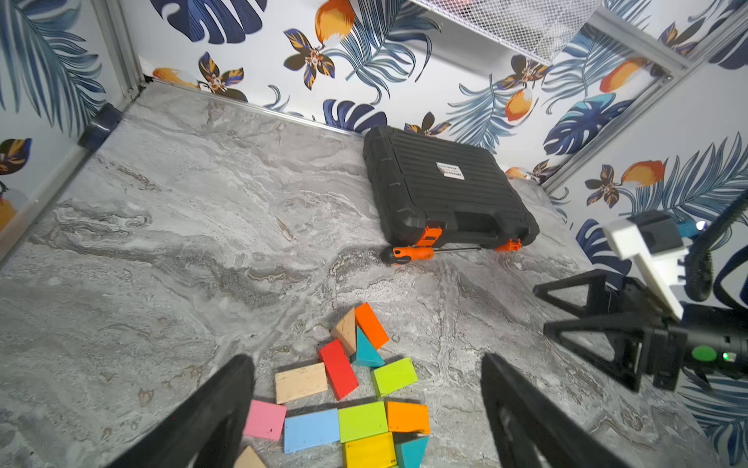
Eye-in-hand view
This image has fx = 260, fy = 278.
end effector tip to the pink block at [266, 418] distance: 10.3 in
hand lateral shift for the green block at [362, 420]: 0.3 in left
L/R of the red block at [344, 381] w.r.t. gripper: left
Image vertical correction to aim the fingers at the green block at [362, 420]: down
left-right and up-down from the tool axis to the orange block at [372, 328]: 0.2 in right, 8.5 in down
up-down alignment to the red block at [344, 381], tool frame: 9.0 in down
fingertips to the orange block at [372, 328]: 11.9 in
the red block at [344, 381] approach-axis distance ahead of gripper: 5.8 in
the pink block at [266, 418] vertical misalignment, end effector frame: 8.5 in down
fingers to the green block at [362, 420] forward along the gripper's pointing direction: 4.6 in
